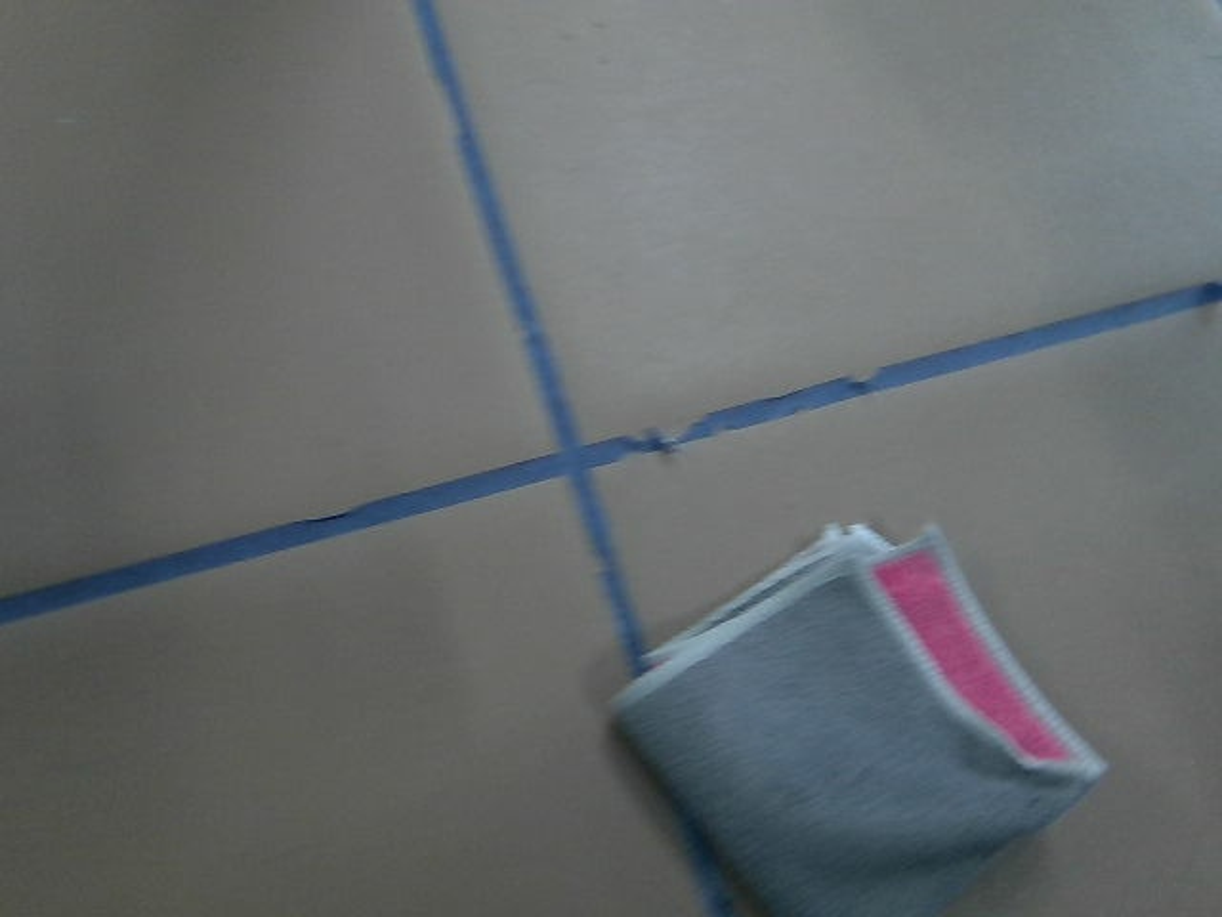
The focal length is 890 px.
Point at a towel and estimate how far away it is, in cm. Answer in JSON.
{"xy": [846, 725], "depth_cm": 33.5}
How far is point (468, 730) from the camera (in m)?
0.332
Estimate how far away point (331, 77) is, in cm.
41.1
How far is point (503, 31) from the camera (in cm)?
42.3
